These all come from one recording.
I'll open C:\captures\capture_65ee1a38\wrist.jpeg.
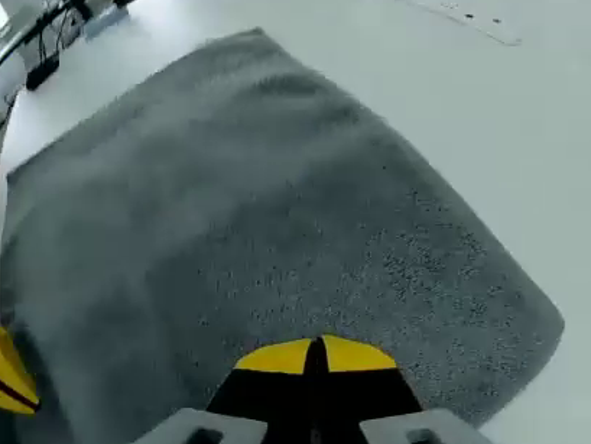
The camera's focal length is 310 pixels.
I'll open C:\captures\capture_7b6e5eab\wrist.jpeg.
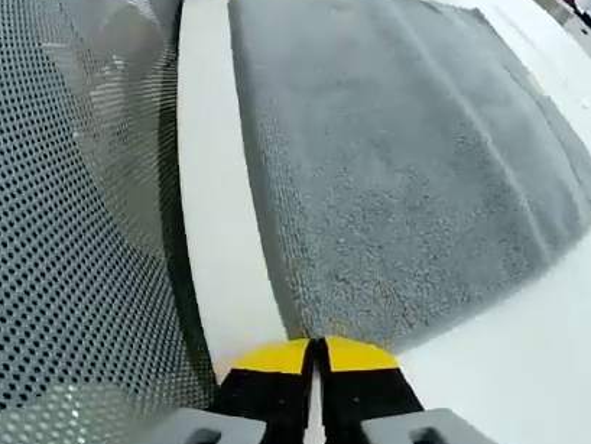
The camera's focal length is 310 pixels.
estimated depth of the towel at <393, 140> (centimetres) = 18
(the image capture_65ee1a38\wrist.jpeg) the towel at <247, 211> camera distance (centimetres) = 17
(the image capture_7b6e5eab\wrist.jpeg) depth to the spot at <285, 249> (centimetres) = 14
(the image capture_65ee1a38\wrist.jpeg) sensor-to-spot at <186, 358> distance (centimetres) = 14
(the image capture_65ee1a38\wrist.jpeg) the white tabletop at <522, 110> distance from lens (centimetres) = 17
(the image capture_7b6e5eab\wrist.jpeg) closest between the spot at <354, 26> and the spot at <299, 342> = spot at <299, 342>
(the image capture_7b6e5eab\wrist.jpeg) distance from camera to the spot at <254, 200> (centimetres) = 15
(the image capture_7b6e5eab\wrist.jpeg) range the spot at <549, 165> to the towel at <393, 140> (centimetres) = 17
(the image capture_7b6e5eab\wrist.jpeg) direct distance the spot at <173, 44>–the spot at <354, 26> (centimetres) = 17
